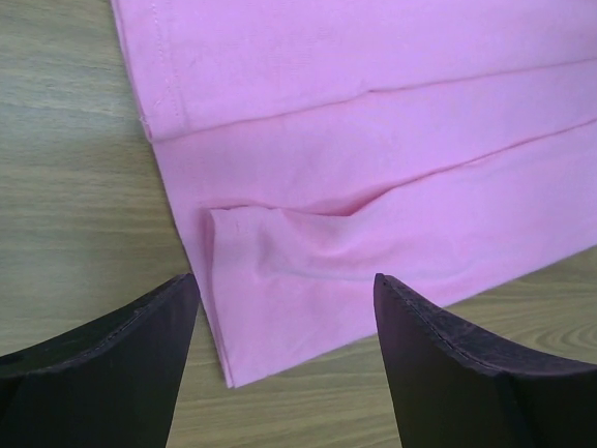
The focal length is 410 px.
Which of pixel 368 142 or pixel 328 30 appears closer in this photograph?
pixel 328 30

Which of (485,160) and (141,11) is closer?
(141,11)

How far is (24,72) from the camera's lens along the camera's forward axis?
0.18m

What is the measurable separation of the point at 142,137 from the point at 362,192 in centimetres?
12.8

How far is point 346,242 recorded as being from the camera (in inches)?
9.88

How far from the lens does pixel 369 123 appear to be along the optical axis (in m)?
0.24

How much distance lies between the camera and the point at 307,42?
8.68 inches

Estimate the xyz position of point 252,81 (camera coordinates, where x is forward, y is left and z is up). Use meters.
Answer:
(0.215, 0.024, 0.075)

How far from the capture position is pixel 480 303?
0.980 feet

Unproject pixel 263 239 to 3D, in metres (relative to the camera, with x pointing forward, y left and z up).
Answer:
(0.232, 0.020, -0.009)

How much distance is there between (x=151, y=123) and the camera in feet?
0.66

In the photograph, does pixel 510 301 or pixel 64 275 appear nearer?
pixel 64 275

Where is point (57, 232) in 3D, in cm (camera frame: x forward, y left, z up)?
(19.6, 11.7, -0.4)

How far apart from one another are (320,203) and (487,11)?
0.523 ft

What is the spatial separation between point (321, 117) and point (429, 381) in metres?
0.17

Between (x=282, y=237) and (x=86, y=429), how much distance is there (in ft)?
0.55

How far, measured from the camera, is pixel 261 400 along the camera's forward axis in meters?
0.25

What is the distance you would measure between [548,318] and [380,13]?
27.2cm

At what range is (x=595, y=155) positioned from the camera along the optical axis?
298 mm

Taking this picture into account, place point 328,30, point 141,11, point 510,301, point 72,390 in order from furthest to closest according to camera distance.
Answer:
point 510,301 > point 328,30 > point 141,11 > point 72,390

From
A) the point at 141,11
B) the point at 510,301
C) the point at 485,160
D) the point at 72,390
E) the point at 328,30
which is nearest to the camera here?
the point at 72,390

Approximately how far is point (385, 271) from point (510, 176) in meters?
0.11

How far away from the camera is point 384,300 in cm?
13.5
